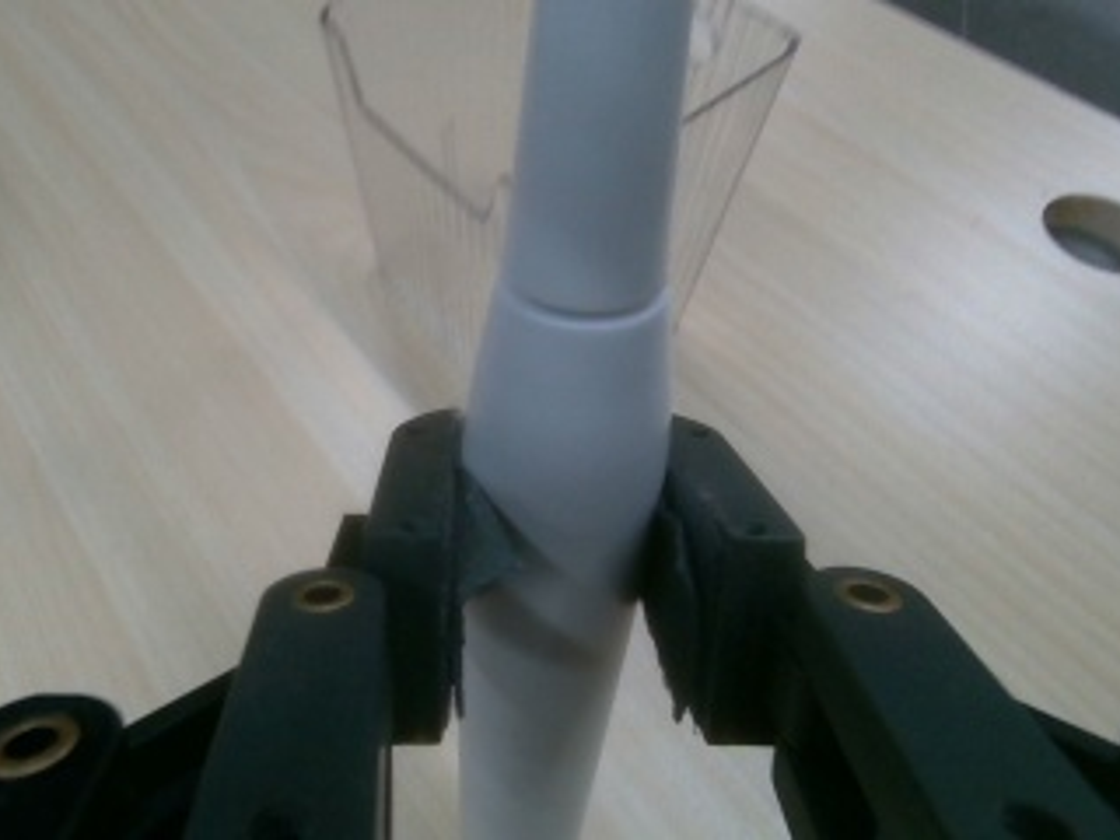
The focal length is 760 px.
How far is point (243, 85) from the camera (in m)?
0.386
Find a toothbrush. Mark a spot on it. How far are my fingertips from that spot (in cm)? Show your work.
Where the fingertips would meet: at (538, 463), depth ≈ 11.2 cm
Toothbrush: at (575, 404), depth ≈ 7.9 cm
Forward = object depth − fingertip depth = 7.9 − 11.2 = -3.3 cm
Right of the fingertips ≈ 0.1 cm
Down from the fingertips ≈ -0.8 cm
Distance = √(forward² + right² + down²) = √((-3.3)² + 0.1² + (-0.8)²) = 3.4 cm
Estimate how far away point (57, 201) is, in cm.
33.9
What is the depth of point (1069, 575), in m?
0.240
